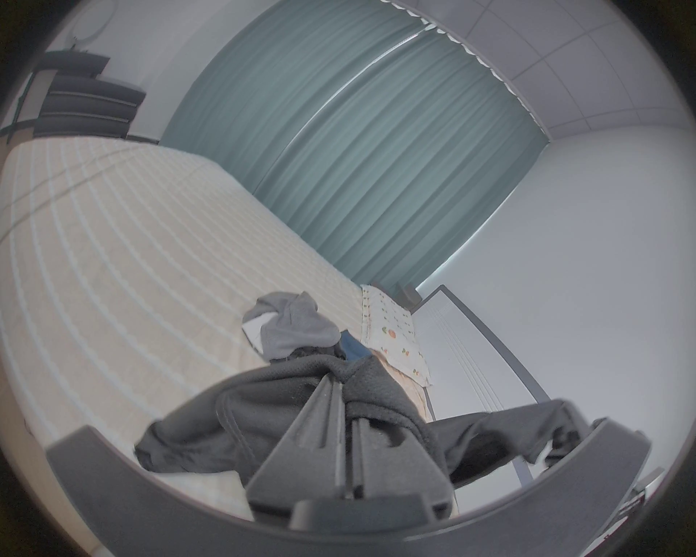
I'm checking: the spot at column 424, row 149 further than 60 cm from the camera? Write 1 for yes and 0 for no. 1
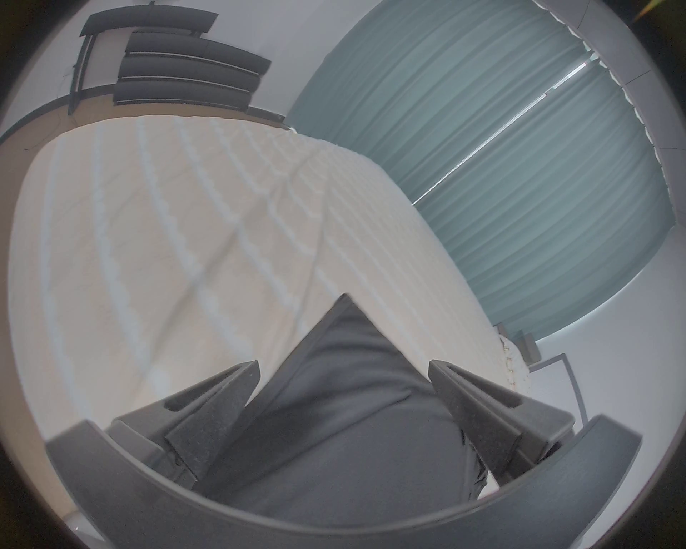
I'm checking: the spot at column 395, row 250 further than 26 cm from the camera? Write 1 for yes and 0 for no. 1
